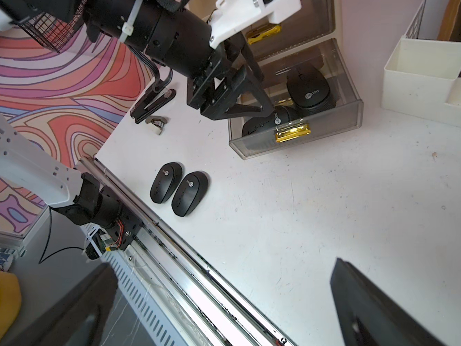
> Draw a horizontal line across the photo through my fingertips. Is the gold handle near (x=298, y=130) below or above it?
In the photo, the gold handle near (x=298, y=130) is above the fingertips.
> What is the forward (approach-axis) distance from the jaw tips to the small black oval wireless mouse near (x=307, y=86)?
31.5 cm forward.
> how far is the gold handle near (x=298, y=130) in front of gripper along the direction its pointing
Looks like 26.7 cm.
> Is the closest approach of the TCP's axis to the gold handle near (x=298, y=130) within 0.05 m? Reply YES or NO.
NO
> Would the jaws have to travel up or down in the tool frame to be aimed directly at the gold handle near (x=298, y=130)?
The gripper should go down.
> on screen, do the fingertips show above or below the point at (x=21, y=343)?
In the picture, the fingertips are above the point at (x=21, y=343).
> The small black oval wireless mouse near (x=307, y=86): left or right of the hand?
Confirmed: right.
